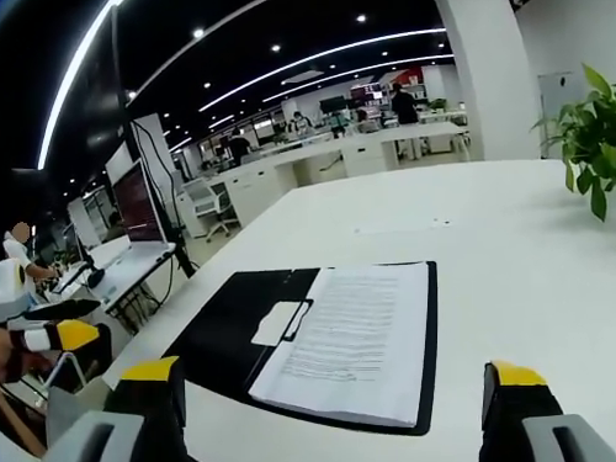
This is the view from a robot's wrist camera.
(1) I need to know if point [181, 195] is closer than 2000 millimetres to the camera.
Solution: No
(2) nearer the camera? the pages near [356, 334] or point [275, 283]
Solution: pages near [356, 334]
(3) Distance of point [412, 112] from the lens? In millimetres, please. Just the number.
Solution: 3969
